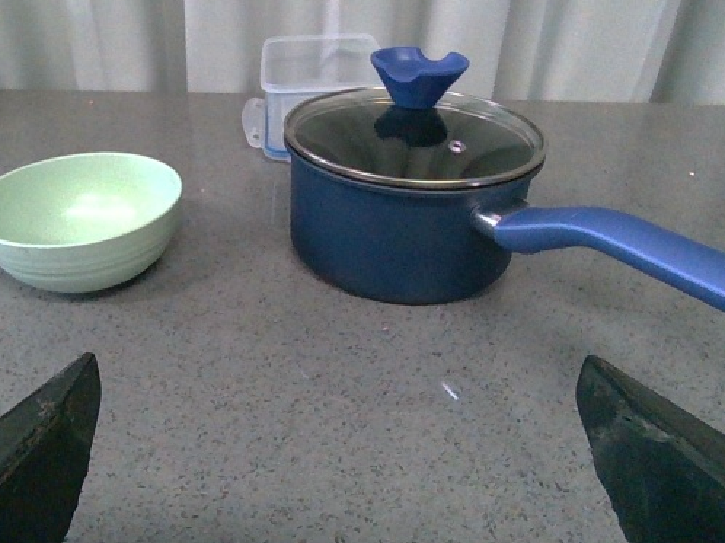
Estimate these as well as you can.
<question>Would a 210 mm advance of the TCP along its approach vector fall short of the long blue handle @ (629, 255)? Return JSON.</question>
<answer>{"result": false}</answer>
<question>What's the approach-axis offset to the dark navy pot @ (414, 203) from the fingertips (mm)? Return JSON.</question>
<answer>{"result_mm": 216}</answer>
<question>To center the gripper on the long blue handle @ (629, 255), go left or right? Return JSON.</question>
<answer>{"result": "right"}</answer>
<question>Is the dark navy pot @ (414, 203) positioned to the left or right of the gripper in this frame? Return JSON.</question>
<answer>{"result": "right"}</answer>
